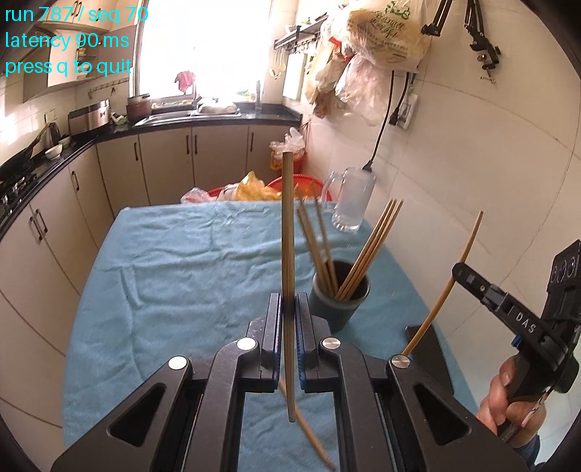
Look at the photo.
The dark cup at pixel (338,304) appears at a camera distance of 0.279 m.
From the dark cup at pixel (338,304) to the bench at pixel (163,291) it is 0.294 m.
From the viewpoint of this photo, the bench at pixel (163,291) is 0.346 m away.
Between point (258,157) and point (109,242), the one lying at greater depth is point (258,157).
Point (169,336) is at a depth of 0.287 m.
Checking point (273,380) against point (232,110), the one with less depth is point (273,380).
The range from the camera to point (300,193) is 0.972 m.
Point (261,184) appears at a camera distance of 0.937 m.
